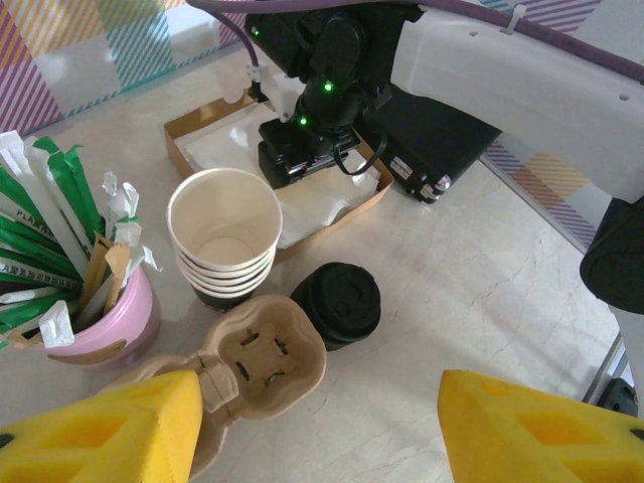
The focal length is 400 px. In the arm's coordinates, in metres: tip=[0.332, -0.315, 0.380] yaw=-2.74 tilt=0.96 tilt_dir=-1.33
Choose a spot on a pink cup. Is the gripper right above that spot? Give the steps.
Pink cup: at (108, 346)
Where the gripper would land: (239, 439)
Gap right in the image ≈ -0.116 m
Gap up in the image ≈ 0.065 m
Image right, in the arm's axes = (cos(yaw), sin(yaw)) = (cos(-2.74), sin(-2.74)) = (-0.920, -0.391)
Image up, in the arm's axes = (-sin(yaw), cos(yaw)) = (0.391, -0.920)
Move = gap right × image right + gap up × image up = -0.116 × (-0.920, -0.391) + 0.065 × (0.391, -0.920) = (0.132, -0.014) m
Goal = tip + move = (0.332, -0.315) + (0.132, -0.014) = (0.464, -0.329) m
Length of the move = √(0.132² + (-0.014)²) = 0.133 m
Lined up (within 0.02 m)? 0.133 ≥ 0.02, so no
